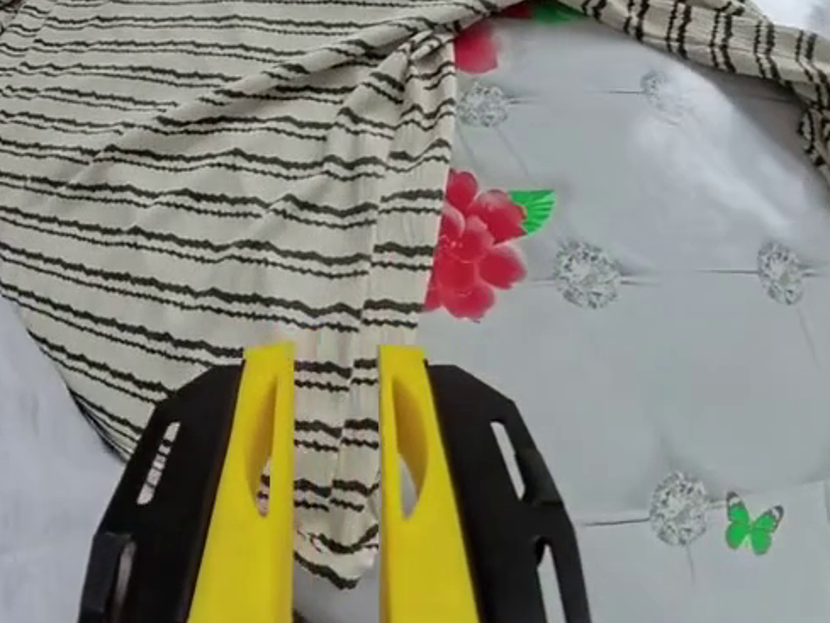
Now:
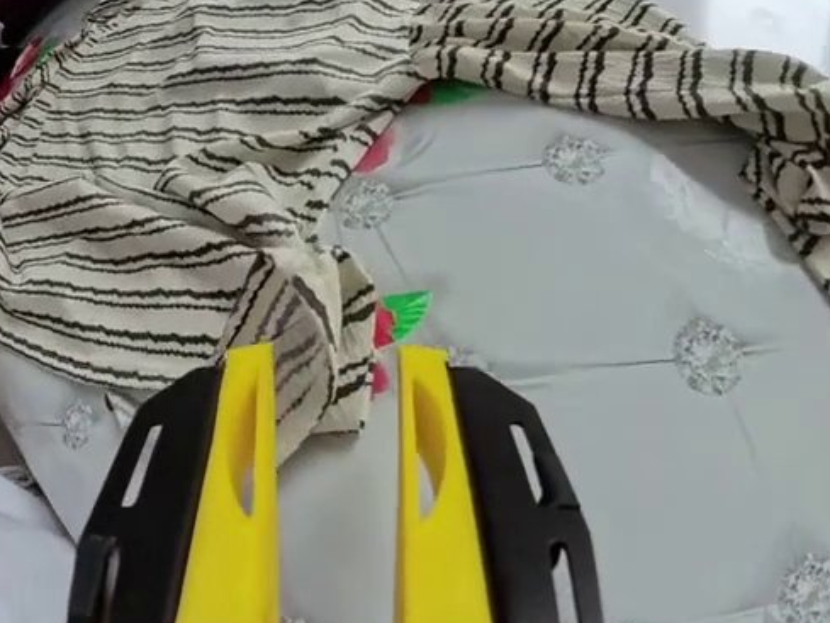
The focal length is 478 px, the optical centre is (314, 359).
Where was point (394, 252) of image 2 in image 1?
[516, 151]
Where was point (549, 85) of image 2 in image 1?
[643, 25]
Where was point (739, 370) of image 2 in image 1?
[802, 287]
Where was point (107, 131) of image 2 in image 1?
[139, 15]
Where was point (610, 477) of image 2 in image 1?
[716, 367]
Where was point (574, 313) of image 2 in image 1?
[680, 224]
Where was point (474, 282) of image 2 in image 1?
[594, 187]
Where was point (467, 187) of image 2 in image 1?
[577, 101]
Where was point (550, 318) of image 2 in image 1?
[662, 226]
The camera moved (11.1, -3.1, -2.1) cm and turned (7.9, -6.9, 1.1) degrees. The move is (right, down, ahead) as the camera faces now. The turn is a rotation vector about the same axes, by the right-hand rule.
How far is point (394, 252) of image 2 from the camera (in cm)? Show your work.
Match in image 1: (516, 151)
Lens distortion: too large to triangulate
Estimated depth ≈ 30.1 cm
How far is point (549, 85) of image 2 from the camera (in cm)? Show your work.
Match in image 1: (643, 25)
Lens distortion: too large to triangulate
Estimated depth ≈ 28.2 cm
